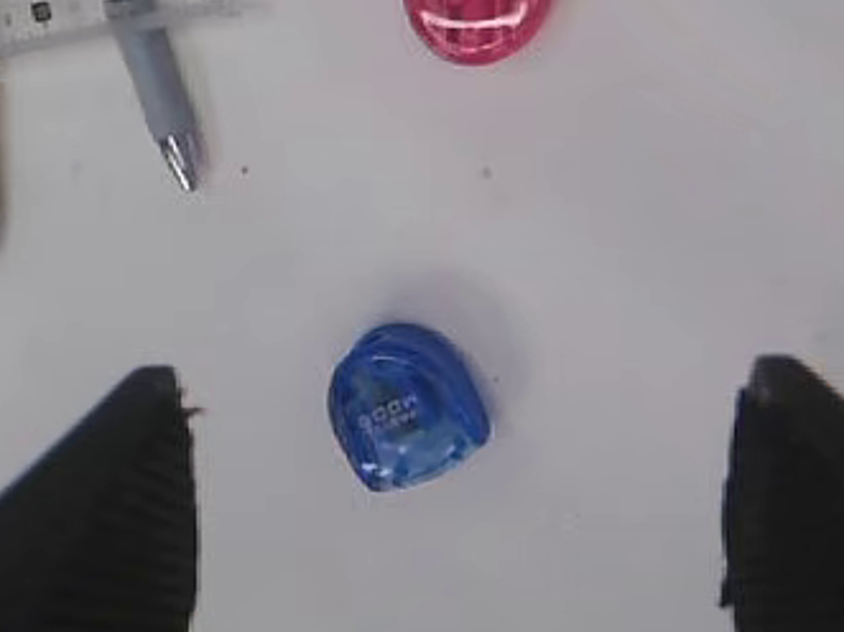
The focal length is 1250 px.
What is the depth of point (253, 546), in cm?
36.1
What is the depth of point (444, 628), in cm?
35.4
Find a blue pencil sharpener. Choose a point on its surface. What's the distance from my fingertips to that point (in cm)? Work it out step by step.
Where the fingertips would meet: at (453, 399), depth: about 12.1 cm
Blue pencil sharpener: at (404, 401), depth: about 32.7 cm
Ahead = object depth - fingertip depth = 32.7 - 12.1 = 20.6 cm
Right of the fingertips: about -1.5 cm
Down from the fingertips: about 4.4 cm
Total distance = sqrt(ahead^2 + right^2 + down^2) = sqrt(20.6^2 + (-1.5)^2 + 4.4^2) = 21.1 cm
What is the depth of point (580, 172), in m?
0.33
